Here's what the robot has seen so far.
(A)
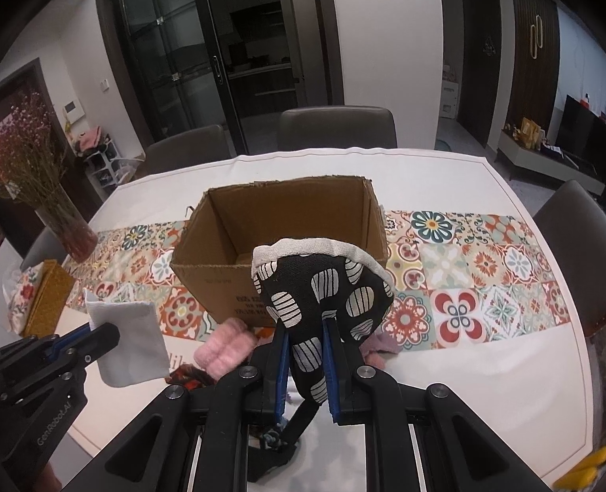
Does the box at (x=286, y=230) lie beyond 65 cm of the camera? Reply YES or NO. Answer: NO
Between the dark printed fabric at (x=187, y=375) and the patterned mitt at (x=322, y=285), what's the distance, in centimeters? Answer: 30.1
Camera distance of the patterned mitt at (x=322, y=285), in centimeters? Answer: 10.9
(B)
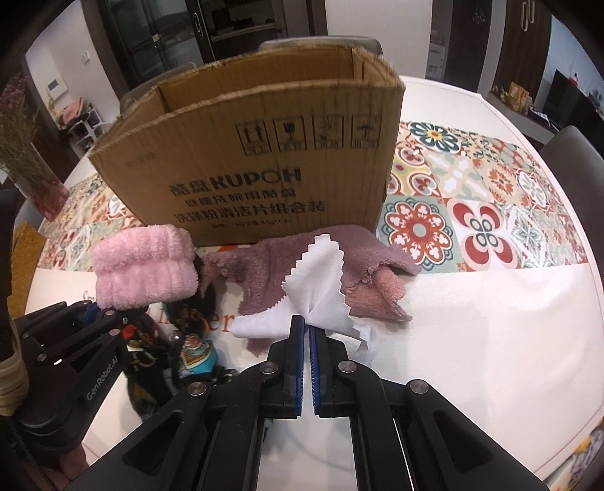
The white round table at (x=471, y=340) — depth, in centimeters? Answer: 16.7
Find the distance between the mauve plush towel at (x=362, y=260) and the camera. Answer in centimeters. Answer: 17.0
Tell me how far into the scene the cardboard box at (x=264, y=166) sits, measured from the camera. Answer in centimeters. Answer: 14.2
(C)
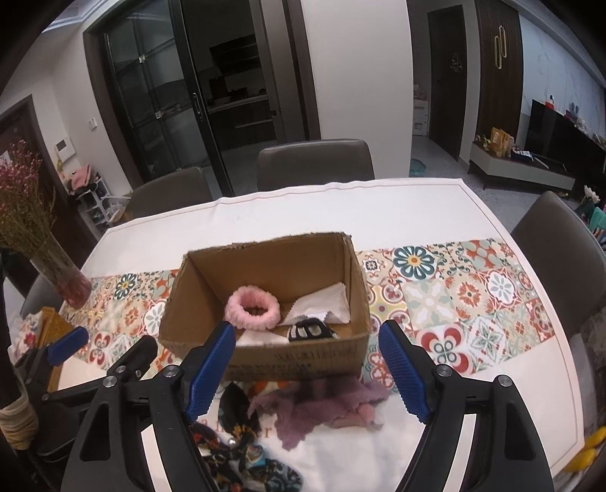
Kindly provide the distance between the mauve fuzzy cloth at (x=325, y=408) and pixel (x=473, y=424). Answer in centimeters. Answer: 23.5
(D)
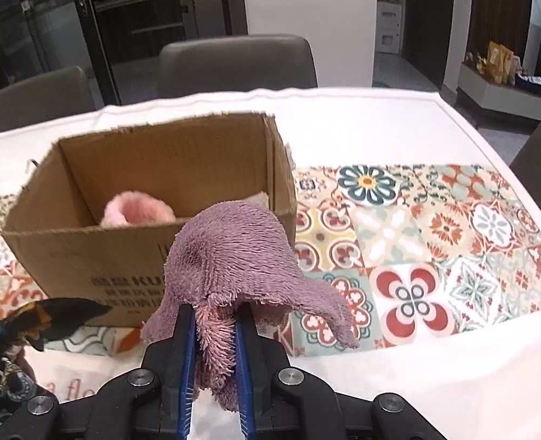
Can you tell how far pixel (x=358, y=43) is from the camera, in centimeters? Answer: 137.5
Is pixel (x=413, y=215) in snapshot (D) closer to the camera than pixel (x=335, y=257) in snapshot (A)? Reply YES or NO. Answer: NO
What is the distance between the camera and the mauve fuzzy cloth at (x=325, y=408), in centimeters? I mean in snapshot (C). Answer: 26.5
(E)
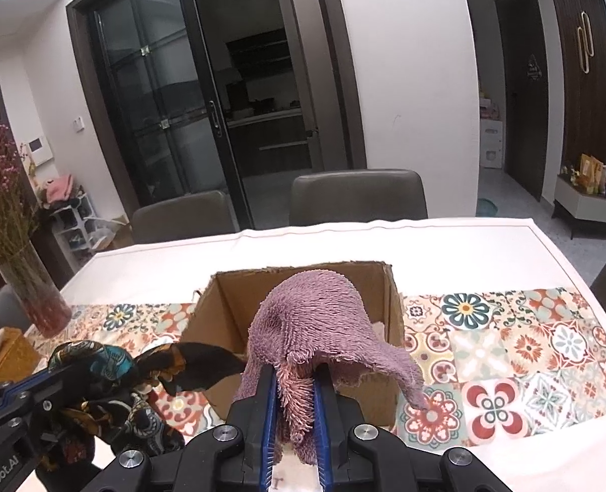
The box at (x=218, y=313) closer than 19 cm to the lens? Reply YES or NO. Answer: NO
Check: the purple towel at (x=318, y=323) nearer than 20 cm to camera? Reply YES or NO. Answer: YES
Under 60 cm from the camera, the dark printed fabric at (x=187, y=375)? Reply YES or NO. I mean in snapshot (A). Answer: YES
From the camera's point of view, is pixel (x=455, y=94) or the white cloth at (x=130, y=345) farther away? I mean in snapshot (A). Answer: pixel (x=455, y=94)
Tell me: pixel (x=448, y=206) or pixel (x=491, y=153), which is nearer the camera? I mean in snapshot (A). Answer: pixel (x=448, y=206)
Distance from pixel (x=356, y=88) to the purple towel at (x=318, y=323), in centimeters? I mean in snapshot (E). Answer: 147.4
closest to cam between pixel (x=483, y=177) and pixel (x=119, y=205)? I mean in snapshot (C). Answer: pixel (x=119, y=205)
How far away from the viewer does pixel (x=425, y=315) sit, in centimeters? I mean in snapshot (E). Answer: 49.0
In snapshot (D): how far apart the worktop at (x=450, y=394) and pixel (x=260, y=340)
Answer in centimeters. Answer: 28.5
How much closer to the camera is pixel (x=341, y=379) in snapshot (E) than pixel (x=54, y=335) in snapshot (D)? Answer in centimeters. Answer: 6.2
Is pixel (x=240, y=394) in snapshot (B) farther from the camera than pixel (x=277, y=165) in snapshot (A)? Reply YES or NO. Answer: NO
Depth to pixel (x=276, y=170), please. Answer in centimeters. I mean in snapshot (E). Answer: 369.9
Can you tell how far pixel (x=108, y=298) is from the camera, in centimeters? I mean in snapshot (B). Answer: 10.9
